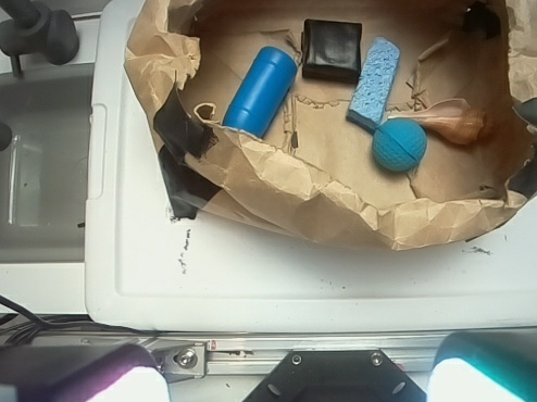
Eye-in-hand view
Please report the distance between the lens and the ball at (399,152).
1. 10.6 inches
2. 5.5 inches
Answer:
1
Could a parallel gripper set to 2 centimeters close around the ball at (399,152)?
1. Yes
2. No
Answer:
2
